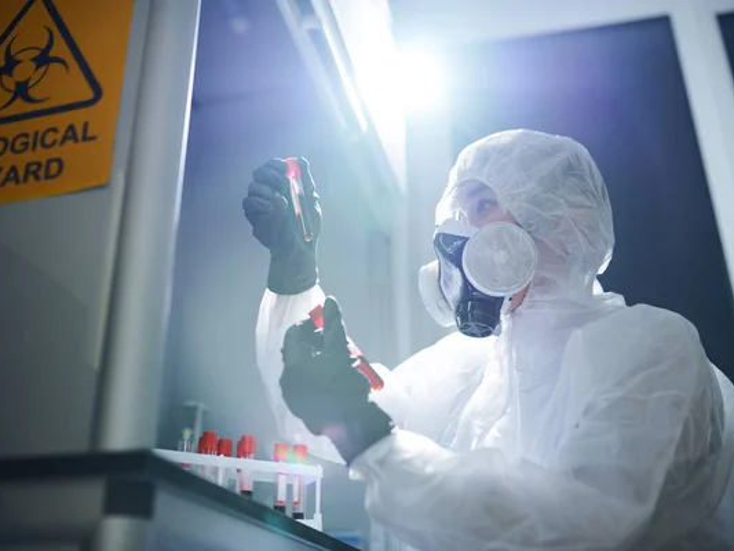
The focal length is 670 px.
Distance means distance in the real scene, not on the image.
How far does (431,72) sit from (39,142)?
5.48 ft

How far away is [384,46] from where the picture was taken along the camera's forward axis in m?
1.89

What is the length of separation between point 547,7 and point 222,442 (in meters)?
1.80

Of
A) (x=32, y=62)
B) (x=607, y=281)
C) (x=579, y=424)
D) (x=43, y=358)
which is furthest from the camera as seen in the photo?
(x=607, y=281)

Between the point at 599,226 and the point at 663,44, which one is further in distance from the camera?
the point at 663,44

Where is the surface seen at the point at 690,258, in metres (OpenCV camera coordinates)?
(0.87, -0.05, 1.82)

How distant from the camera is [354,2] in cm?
149

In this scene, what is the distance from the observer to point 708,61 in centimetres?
202

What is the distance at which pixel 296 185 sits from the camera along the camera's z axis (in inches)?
43.5

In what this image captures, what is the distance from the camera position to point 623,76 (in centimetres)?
208

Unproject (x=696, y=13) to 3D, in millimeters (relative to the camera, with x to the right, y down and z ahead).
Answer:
(1019, -813, 2093)

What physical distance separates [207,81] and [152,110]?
780 millimetres

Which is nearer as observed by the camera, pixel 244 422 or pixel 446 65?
pixel 244 422

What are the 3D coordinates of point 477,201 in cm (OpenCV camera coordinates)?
(20, -13, 121)

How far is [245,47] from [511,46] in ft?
3.95

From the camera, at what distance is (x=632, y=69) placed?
2.08m

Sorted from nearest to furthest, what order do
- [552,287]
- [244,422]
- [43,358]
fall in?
[43,358], [552,287], [244,422]

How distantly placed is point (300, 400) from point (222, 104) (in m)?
0.81

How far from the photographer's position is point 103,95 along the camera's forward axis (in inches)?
25.1

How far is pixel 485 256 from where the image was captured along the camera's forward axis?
3.45 feet

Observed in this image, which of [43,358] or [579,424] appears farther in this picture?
[579,424]

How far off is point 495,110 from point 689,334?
126cm

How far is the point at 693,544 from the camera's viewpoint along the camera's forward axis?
100 cm
